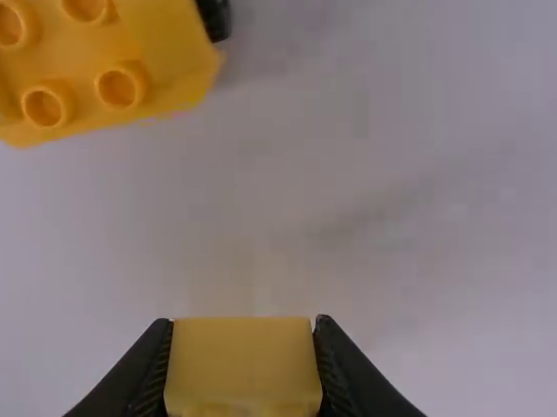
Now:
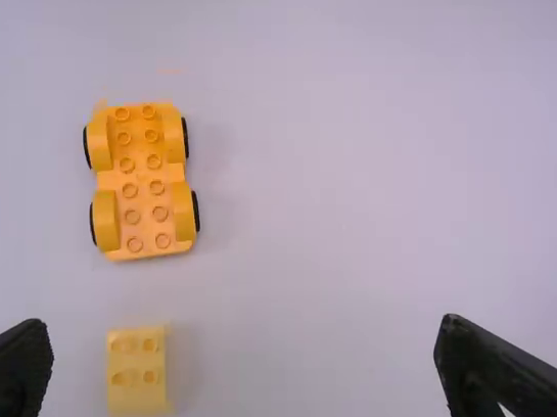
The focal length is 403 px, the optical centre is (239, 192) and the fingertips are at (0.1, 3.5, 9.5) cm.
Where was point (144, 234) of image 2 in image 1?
[66, 73]
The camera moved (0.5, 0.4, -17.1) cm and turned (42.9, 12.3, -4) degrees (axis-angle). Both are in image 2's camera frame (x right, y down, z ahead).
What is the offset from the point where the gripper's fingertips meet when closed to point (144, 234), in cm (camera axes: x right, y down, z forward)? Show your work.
Match in image 1: (66, 73)
Lens distortion: small
Corrected for the turn = (66, 73) rotated by (-42.9, -12.3, 4) degrees = (-68, 380)
Shift in x = -68 - 144 = -212 px
Pixels from centre = -68 - 239 = -307 px
Depth = (focal length * move right - pixels from centre * move ahead) / shift = (403 * 0.5 - (-307) * (-17.1)) / (-212) = (201.5 - 5249.7) / (-212) = -5048.2 / (-212) = 23.8 cm
Right of the camera = (x - centre x) * depth / focal length = (144 - 239) * 23.8 / 403 = -5.6 cm
Down from the camera = (y - centre y) * depth / focal length = (234 - 192) * 23.8 / 403 = 2.5 cm
From the fingertips = (right, down, depth) - fingertips = (-5.6, 2.5, 23.8) - (0.1, 3.5, 9.5) = (-5.7, -1.0, 14.3) cm
Between the fingers? no
